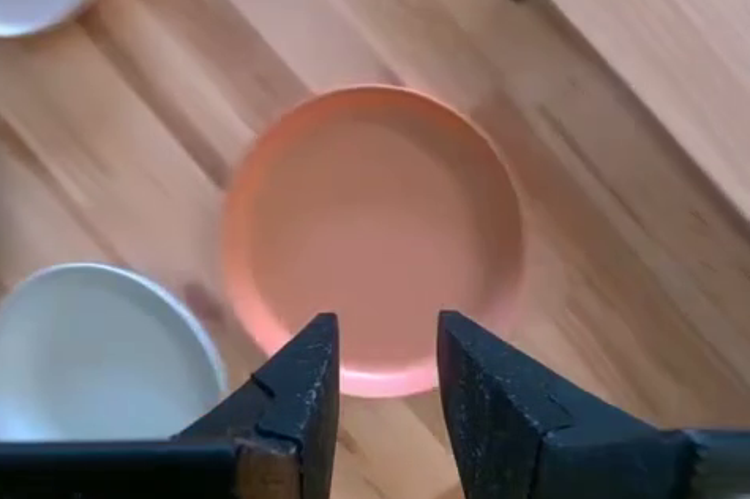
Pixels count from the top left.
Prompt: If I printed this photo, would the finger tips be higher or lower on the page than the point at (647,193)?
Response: lower

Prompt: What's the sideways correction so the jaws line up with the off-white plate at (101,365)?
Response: 7.5 inches to the left

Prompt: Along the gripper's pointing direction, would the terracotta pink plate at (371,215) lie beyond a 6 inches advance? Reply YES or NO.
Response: YES

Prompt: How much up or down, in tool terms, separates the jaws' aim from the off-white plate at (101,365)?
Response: 6.3 inches down

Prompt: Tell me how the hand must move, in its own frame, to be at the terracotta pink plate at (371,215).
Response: 0.3 inches to the right, 1.5 inches down, 8.3 inches forward

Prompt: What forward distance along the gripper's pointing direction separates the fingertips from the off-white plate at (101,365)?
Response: 9.0 inches

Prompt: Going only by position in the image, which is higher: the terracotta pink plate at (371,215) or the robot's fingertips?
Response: the terracotta pink plate at (371,215)

